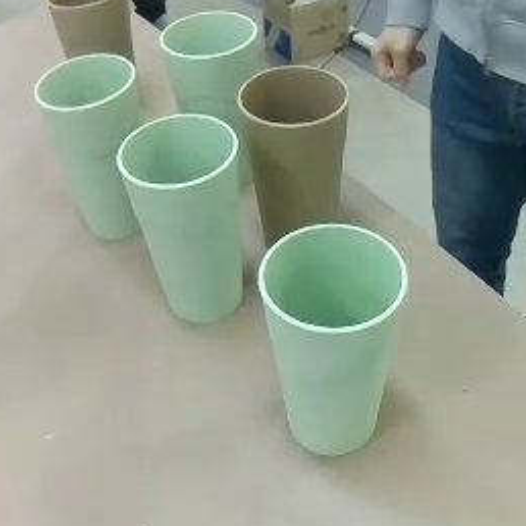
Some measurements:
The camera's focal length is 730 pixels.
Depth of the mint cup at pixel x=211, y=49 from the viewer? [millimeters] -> around 658 mm
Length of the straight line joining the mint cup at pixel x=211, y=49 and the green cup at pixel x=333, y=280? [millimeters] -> around 312 mm
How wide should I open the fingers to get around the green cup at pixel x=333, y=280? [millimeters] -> around 72 mm
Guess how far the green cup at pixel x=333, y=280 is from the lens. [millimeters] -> around 485 mm
